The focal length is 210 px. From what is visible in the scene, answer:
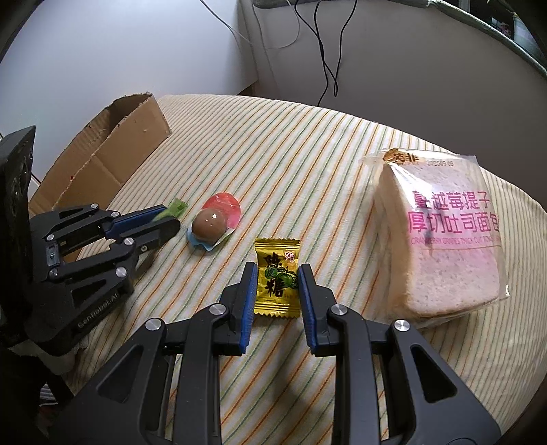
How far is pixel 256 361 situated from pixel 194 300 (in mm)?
58

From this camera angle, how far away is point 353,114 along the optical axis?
48.1cm

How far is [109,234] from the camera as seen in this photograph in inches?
4.88

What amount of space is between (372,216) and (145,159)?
0.254m

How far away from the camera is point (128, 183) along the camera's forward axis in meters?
0.204

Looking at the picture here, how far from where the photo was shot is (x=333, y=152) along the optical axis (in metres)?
0.177

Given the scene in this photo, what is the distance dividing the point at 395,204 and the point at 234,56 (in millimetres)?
570

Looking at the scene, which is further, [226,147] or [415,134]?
[415,134]

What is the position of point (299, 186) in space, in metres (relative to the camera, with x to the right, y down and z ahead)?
(0.020, -0.024, 0.163)

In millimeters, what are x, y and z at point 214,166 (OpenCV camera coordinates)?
(-55, -48, 190)

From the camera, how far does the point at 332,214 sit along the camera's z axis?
0.147m

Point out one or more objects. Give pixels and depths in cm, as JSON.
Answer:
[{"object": "table", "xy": [307, 144], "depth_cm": 18.7}, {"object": "plastic-wrapped toast loaf", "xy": [440, 240], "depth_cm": 8.7}, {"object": "yellow foil candy packet", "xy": [277, 277], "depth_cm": 11.9}]

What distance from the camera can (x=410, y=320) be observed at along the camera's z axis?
0.262 feet

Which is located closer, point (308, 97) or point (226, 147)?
point (226, 147)

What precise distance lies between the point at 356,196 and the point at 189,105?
0.904 ft

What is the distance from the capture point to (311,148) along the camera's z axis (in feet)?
0.601

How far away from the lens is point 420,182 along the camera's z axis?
106 millimetres

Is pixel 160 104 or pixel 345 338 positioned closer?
pixel 345 338
